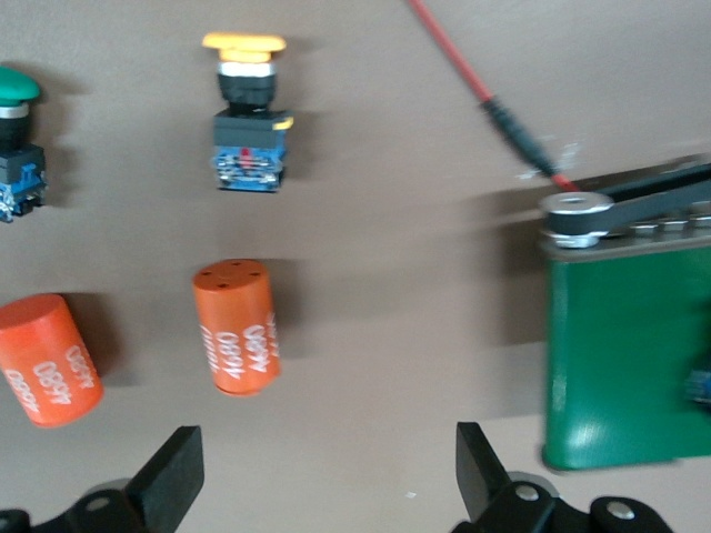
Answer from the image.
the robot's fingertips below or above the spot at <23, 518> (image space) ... above
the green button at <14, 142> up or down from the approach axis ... up
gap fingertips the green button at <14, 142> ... 233 mm
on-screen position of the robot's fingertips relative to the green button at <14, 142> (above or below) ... below
